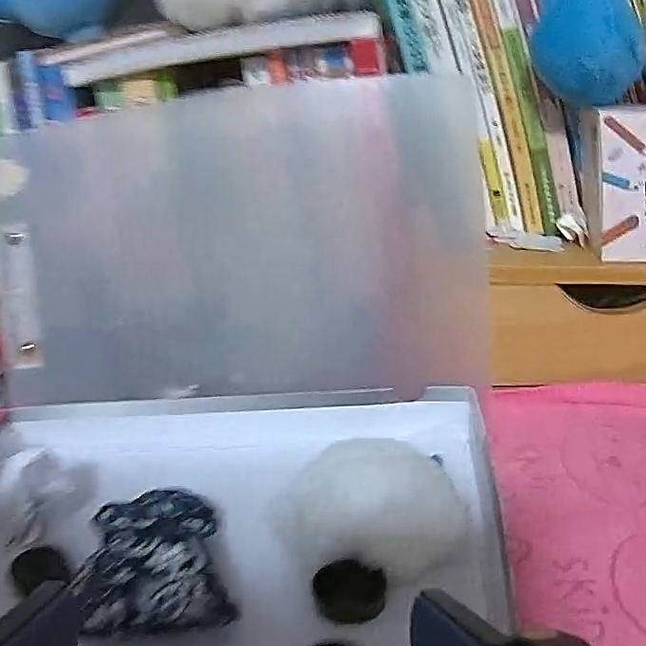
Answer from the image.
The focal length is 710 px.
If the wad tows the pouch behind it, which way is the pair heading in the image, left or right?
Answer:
right
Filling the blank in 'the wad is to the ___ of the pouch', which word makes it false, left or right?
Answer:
left
